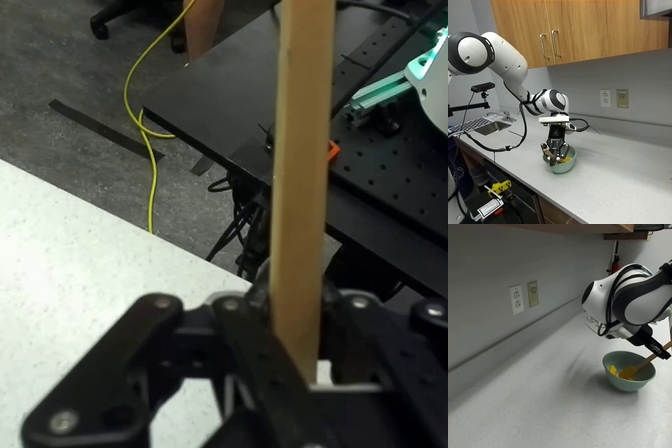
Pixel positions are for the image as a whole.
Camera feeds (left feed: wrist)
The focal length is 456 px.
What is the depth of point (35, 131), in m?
1.528
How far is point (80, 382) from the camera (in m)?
0.094
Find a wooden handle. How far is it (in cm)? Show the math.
Location: (302, 156)
Edge pixels: (272, 188), (326, 190)
Size in pixels = sqrt((326 - 272)**2 + (190 - 188)**2) = 54 px
Actual size ~ 1.6 cm
Depth = focal length * actual size / size in pixels = 456 * 1.6 / 54 = 13.5 cm
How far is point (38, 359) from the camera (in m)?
0.261
